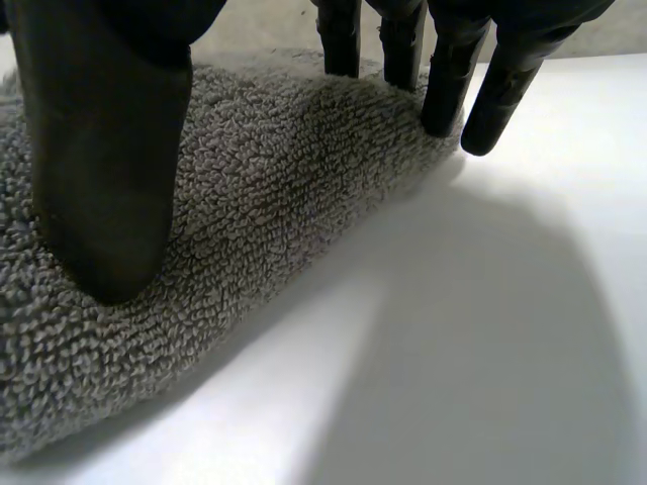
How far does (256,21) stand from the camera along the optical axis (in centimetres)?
73.3

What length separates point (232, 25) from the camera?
75.9 centimetres

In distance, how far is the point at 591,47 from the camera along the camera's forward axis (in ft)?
1.76

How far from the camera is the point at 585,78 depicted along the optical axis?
18.13 inches

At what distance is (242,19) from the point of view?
743 millimetres

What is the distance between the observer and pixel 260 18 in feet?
2.38

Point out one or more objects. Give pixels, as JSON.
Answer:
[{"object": "towel", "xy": [282, 202]}]

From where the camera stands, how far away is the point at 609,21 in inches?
20.42

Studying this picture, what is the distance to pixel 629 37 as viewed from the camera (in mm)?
517
